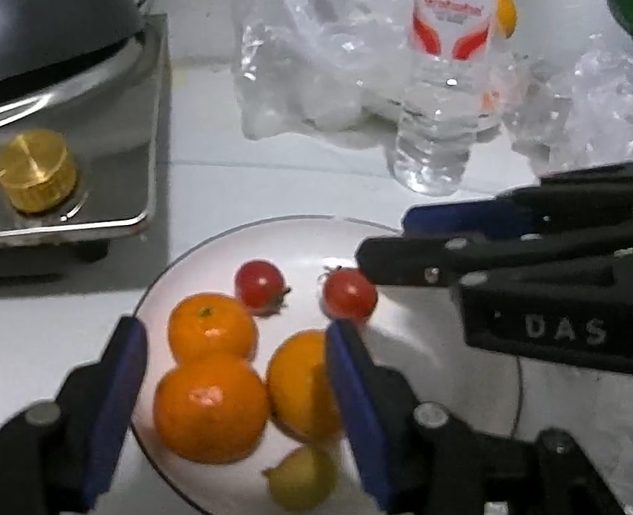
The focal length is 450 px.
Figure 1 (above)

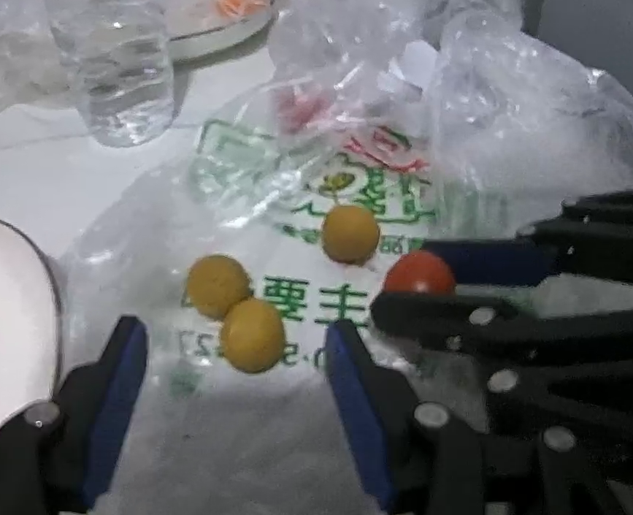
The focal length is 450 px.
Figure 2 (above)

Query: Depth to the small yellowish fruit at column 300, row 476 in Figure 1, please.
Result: I'd estimate 14.9 cm.
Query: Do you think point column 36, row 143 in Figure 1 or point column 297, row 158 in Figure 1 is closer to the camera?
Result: Point column 36, row 143 in Figure 1 sits closer.
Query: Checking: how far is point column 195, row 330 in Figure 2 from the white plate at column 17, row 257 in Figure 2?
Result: Roughly 8.6 cm in a straight line.
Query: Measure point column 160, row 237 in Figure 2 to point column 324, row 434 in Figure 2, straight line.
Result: It comes to 10.9 cm.
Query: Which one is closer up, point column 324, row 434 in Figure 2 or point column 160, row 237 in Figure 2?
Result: Point column 324, row 434 in Figure 2 is nearer the lens.
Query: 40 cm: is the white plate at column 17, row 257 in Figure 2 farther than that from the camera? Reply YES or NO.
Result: NO
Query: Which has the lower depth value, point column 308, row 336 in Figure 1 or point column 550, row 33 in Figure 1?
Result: Point column 308, row 336 in Figure 1 is closer.
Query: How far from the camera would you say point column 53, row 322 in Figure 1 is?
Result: It's 21.7 cm away.
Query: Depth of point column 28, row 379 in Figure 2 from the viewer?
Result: 14.7 cm.
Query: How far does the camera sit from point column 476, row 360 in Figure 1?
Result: Approximately 20.5 cm.
